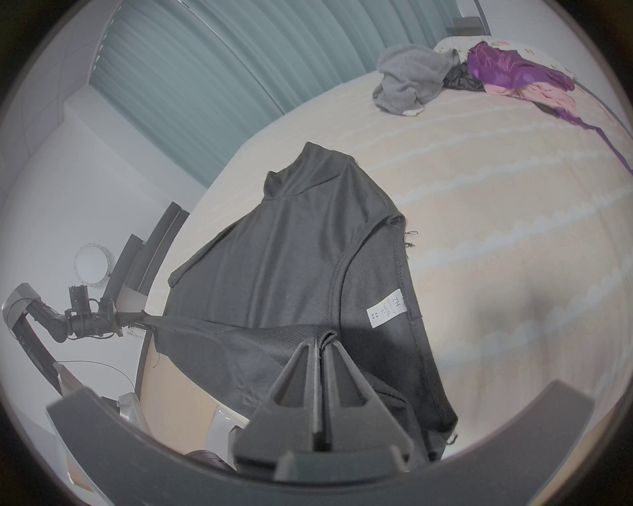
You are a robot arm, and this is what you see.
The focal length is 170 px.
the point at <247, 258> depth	25.8 cm
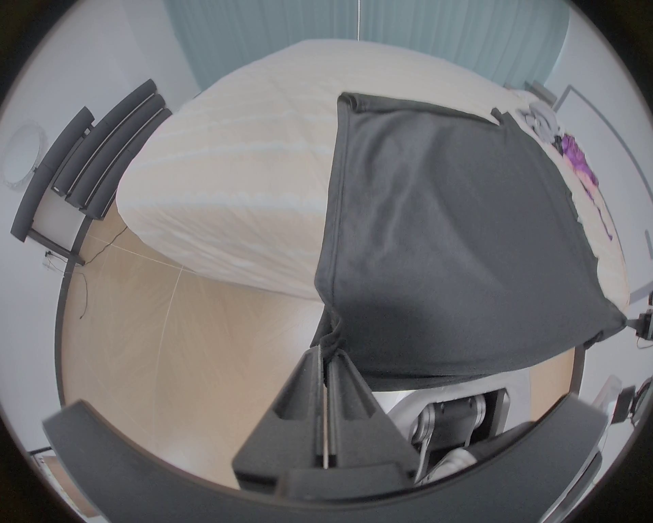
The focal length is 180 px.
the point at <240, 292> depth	56.6 cm
